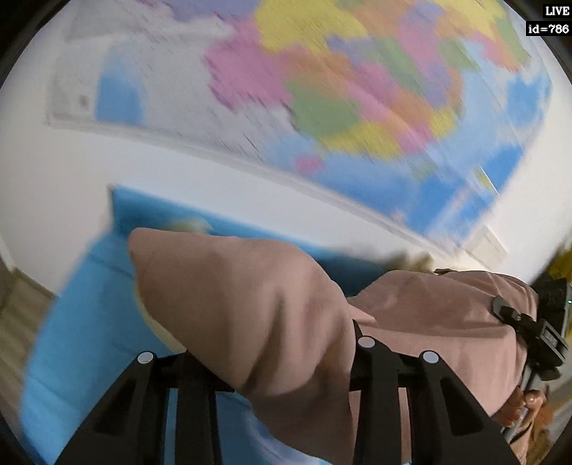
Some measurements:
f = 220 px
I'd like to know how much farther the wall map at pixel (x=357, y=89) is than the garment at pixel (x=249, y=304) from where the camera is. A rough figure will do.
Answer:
Approx. 16cm.
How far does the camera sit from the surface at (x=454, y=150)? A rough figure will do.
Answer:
Approx. 27cm.
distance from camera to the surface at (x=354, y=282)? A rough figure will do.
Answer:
Approx. 45cm.
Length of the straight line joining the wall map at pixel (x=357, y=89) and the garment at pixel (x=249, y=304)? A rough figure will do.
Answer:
Approx. 29cm.
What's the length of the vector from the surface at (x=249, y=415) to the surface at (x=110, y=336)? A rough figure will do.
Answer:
Approx. 19cm.
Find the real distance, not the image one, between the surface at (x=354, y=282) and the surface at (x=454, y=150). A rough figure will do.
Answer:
Approx. 33cm.
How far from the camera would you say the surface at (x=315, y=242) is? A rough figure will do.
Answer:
Approx. 41cm.
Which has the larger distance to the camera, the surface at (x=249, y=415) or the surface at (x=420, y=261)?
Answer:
The surface at (x=420, y=261).
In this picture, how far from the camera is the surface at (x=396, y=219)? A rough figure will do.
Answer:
Approx. 37cm.
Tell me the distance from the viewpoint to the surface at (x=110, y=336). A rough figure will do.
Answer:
Approx. 18cm.
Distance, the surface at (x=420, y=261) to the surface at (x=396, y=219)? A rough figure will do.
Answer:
Approx. 12cm.
